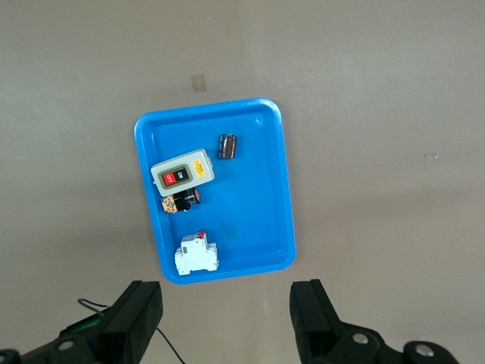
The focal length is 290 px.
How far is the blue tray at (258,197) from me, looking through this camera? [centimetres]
58 centimetres, roughly.
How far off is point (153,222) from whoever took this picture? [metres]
Point (153,222) sits about 0.55 metres away.
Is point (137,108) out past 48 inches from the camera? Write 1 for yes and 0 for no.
0
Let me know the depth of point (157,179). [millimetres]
About 507 millimetres.
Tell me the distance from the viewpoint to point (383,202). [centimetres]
About 59 centimetres.
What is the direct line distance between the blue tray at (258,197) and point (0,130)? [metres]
~0.49 metres
